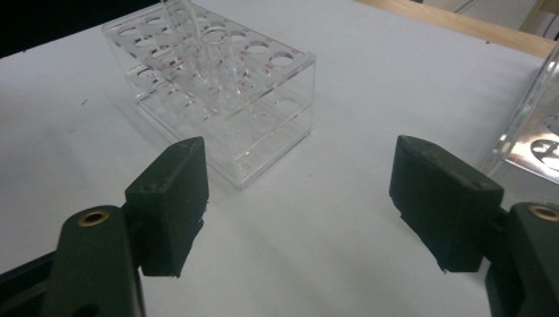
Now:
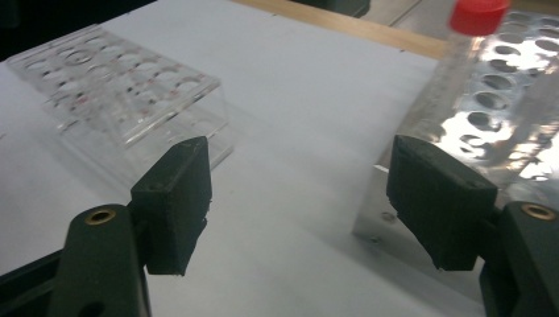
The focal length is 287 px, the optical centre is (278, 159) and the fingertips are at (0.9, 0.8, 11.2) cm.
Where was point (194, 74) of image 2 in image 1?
[287, 49]
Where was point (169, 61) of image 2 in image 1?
[259, 34]
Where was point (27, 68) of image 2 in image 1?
[119, 34]
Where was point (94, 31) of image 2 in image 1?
[179, 2]
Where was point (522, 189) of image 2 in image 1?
out of view
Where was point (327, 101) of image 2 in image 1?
[407, 90]
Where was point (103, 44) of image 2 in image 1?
[189, 15]
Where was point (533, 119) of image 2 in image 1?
out of view
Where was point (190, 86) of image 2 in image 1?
[285, 61]
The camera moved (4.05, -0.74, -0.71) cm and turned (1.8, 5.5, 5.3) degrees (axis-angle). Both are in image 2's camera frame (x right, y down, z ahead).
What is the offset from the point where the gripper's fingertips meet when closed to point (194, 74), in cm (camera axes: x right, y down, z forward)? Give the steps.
Match in image 1: (287, 49)
Lens distortion: small
Without the rotation = (287, 49) rotated by (-1.8, -5.5, -5.3) degrees = (250, 60)
Parallax in x = 250 − 194 = 56 px
Pixels from centre = 250 − 278 = -28 px
Depth = (focal length × move right − pixels from centre × move ahead) ÷ parallax = (287 × 4.05 − (-28) × (-0.71)) ÷ 56 = (1162.35 − 19.88) ÷ 56 = 1142.47 ÷ 56 = 20.4 cm
Right of the camera = (x − centre x) × depth ÷ focal length = (194 − 278) × 20.4 ÷ 287 = -6.0 cm
Down from the camera = (y − centre y) × depth ÷ focal length = (74 − 159) × 20.4 ÷ 287 = -6.0 cm
From the fingertips = (right, down, depth) − fingertips = (-6.0, -6.0, 20.4) − (0.9, 0.8, 11.2) = (-6.9, -6.8, 9.2) cm
Between the fingers? no
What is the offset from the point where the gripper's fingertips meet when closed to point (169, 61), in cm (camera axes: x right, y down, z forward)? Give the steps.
Match in image 1: (259, 34)
Lens distortion: small
Without the rotation = (259, 34) rotated by (-1.8, -5.5, -5.3) degrees = (220, 47)
Parallax in x = 220 − 169 = 51 px
Pixels from centre = 220 − 278 = -58 px
Depth = (focal length × move right − pixels from centre × move ahead) ÷ parallax = (287 × 4.05 − (-58) × (-0.71)) ÷ 51 = (1162.35 − 41.18) ÷ 51 = 1121.17 ÷ 51 = 22.0 cm
Right of the camera = (x − centre x) × depth ÷ focal length = (169 − 278) × 22.0 ÷ 287 = -8.4 cm
Down from the camera = (y − centre y) × depth ÷ focal length = (61 − 159) × 22.0 ÷ 287 = -7.5 cm
From the fingertips = (right, down, depth) − fingertips = (-8.4, -7.5, 22.0) − (0.9, 0.8, 11.2) = (-9.3, -8.3, 10.8) cm
Between the fingers? no
